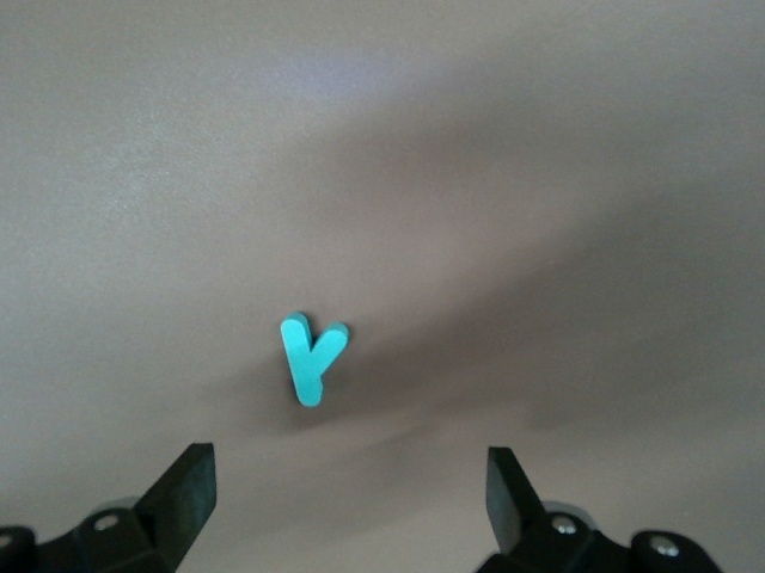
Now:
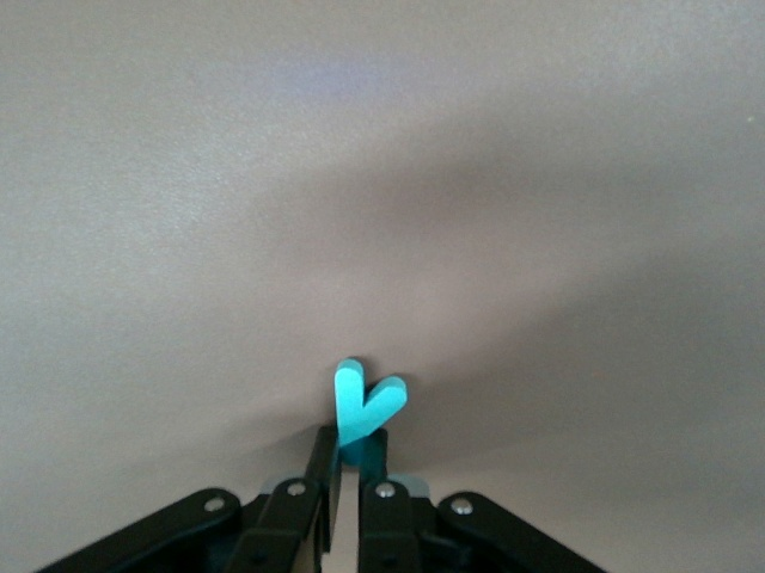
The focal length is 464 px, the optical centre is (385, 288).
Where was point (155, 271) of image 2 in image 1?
[126, 195]
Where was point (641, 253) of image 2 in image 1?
[585, 139]
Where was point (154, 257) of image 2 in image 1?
[124, 181]
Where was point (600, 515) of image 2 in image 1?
[566, 398]
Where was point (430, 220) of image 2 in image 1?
[381, 122]
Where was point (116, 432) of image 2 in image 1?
[109, 355]
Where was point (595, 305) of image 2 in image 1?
[546, 194]
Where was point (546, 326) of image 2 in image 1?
[501, 219]
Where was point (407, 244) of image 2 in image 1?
[361, 148]
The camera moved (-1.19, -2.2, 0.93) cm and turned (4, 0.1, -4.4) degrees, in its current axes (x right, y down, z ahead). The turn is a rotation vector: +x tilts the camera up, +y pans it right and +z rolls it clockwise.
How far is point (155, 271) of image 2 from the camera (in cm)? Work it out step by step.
Same point in image 1: (126, 195)
Lens distortion: small
Corrected for the turn = (126, 195) rotated by (-4, -0.1, 4.4) degrees = (135, 209)
Shift in y = 209 − 271 = -62 px
Pixels from centre = 209 − 288 = -79 px
Depth = (focal length × move down − pixels from centre × move ahead) ÷ shift = (464 × (-2.2) − (-79) × 0.93) ÷ (-62) = (-1020.8 − (-73.47)) ÷ (-62) = -947.33 ÷ (-62) = 15.3 cm
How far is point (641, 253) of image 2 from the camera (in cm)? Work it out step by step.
Same point in image 1: (585, 139)
Lens distortion: small
Corrected for the turn = (585, 139) rotated by (-4, -0.1, 4.4) degrees = (590, 189)
Shift in y = 189 − 253 = -64 px
Pixels from centre = 189 − 288 = -99 px
Depth = (focal length × move down − pixels from centre × move ahead) ÷ shift = (464 × (-2.2) − (-99) × 0.93) ÷ (-64) = (-1020.8 − (-92.07)) ÷ (-64) = -928.73 ÷ (-64) = 14.5 cm
